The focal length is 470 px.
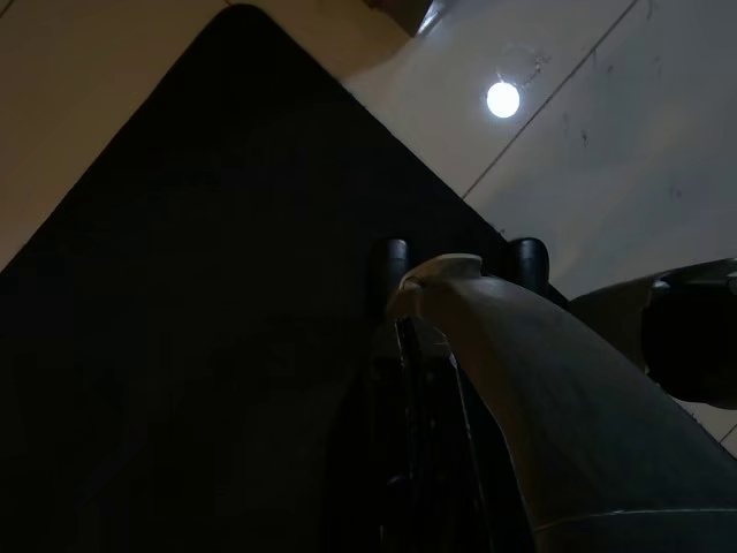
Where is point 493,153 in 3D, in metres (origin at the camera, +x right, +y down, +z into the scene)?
(0.164, -0.165, 0.638)

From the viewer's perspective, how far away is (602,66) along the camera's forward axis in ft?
2.07

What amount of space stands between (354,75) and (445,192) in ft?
0.66

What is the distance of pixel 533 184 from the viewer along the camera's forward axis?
0.64m

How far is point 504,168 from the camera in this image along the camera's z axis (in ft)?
2.08

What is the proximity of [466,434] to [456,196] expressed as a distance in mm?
627

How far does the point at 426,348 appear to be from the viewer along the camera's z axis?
0.09 meters

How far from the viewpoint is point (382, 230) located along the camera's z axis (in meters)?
0.65

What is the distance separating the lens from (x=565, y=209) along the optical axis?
645 millimetres

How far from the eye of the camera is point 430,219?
0.66 metres

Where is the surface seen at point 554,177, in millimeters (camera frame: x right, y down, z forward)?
(249, -133, 640)

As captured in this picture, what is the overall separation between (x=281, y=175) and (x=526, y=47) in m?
0.37

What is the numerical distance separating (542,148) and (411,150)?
180 mm

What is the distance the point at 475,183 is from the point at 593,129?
182 millimetres

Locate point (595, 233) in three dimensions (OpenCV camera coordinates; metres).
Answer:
(0.312, -0.059, 0.654)

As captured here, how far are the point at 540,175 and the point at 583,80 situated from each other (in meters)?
0.14

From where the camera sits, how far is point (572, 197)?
2.118ft

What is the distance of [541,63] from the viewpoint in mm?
634
